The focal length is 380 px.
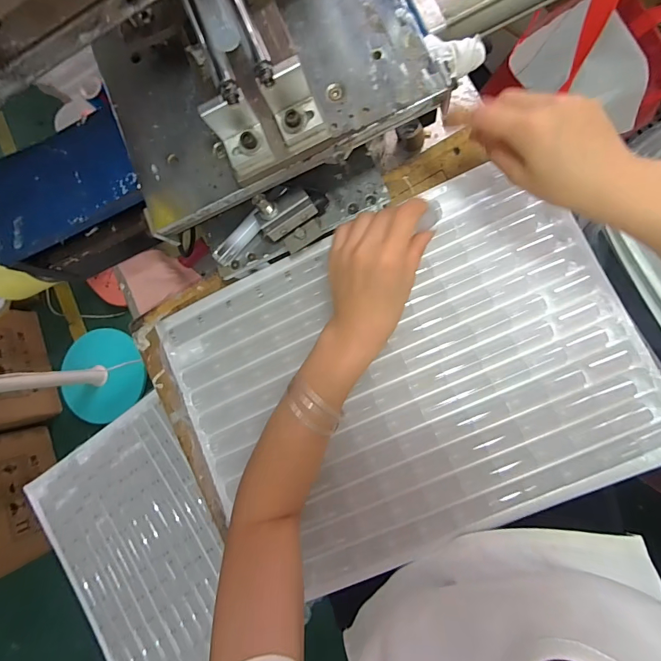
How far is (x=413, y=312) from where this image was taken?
40.1 cm

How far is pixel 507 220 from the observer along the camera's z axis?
1.264 ft

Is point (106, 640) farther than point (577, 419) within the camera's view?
Yes

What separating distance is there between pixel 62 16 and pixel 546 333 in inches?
16.83

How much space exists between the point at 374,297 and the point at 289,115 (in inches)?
5.60

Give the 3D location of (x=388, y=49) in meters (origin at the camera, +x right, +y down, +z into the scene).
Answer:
(0.045, -0.214, 0.280)

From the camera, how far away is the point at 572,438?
1.202 feet

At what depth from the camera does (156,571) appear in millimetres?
708

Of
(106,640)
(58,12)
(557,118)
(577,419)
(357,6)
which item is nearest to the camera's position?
(58,12)

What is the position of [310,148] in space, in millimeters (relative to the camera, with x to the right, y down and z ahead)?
(-15, -139, 285)

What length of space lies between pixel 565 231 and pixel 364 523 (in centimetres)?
36.3

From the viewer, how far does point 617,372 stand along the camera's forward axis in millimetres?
364

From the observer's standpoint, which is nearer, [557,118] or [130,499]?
[557,118]

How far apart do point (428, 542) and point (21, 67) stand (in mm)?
475

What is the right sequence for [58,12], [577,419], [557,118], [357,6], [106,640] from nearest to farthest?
[58,12] → [557,118] → [357,6] → [577,419] → [106,640]

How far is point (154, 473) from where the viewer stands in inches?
28.13

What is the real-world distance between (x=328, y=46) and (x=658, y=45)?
1.831 ft

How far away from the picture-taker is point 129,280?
0.524 meters

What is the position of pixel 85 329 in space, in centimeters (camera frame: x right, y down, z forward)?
(-77.4, -0.8, 123.8)

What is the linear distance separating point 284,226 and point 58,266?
24.0cm

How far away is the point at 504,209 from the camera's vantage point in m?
0.384

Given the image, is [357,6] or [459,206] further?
[459,206]

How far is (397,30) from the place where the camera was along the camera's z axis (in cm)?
28.0
